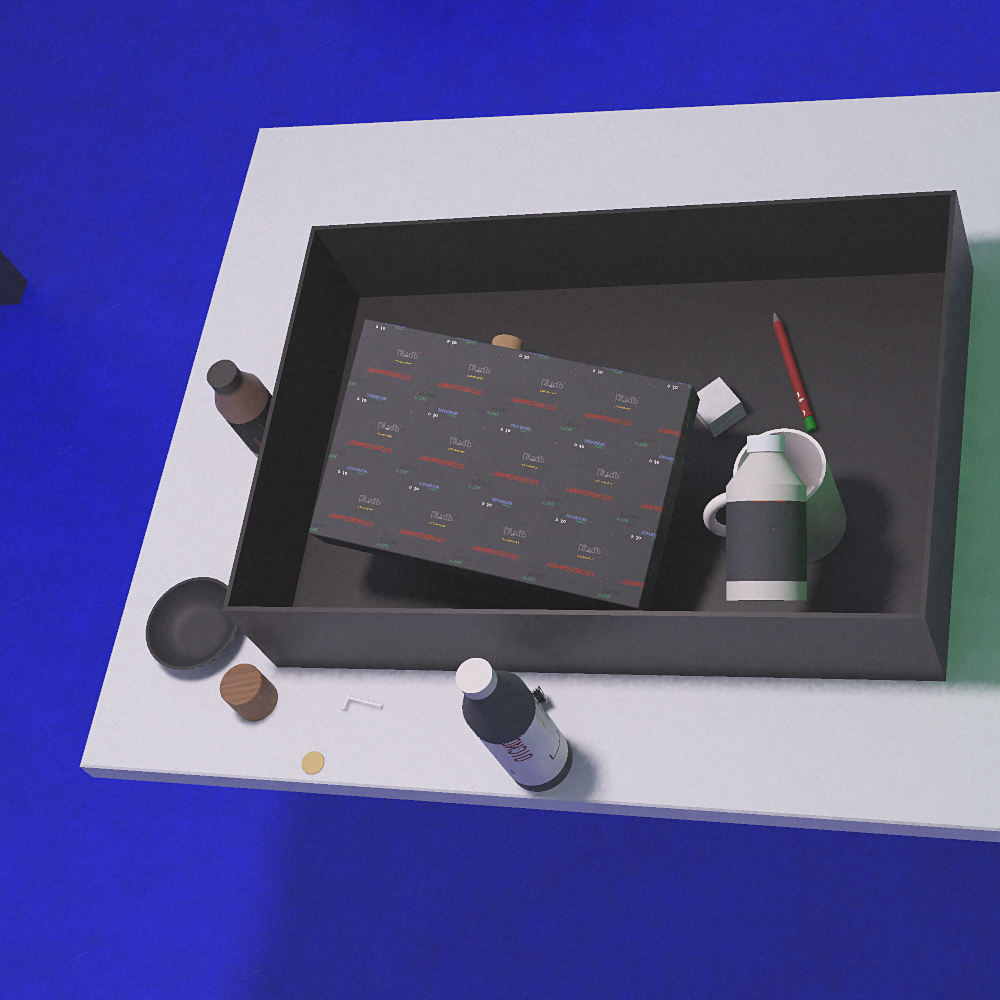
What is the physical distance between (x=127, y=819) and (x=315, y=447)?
0.806 metres

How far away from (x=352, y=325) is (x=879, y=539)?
582 millimetres

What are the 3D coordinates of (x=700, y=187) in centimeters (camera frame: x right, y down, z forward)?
(19.2, -29.9, 205.4)

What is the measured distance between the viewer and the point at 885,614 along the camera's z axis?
1.652m

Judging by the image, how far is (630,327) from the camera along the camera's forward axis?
199.8 cm

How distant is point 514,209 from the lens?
2112 mm

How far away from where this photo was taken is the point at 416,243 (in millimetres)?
2013

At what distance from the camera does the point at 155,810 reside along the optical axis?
2.622 meters

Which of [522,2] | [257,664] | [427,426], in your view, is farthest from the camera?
[522,2]

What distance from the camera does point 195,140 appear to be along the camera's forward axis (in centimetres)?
314.4

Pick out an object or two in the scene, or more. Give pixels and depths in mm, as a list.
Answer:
- bottle [513, 726]: 1698 mm
- block [718, 407]: 1899 mm

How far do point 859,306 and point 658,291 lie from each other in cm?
19.2

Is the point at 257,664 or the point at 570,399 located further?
the point at 257,664

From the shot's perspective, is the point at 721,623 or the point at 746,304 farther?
the point at 746,304

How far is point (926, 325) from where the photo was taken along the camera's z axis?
190.1 centimetres

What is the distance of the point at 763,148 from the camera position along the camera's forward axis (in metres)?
2.053

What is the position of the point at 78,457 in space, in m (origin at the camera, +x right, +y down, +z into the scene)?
(-0.575, -0.058, 2.926)

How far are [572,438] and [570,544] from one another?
90mm
